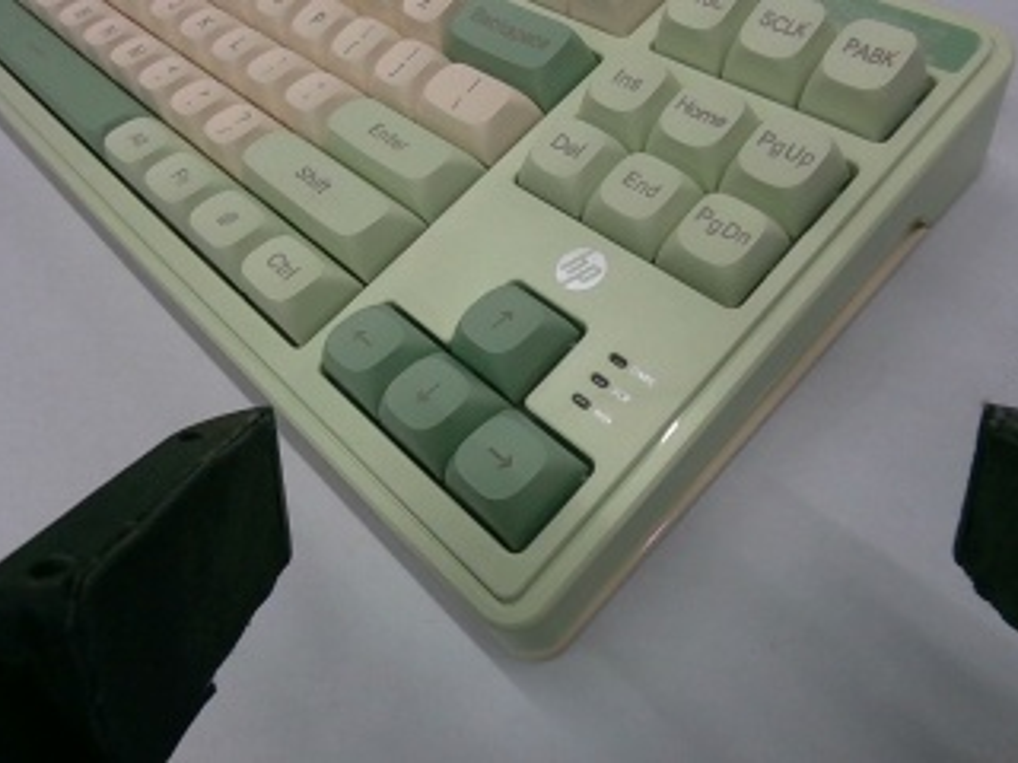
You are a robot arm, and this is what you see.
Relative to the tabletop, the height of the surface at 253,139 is 29 millimeters.
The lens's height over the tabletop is 129 millimeters.
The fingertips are 29 millimeters off the tabletop.
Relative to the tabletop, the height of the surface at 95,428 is 0 millimeters.
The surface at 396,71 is 31 millimeters above the tabletop.
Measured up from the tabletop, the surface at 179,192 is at 28 millimeters.
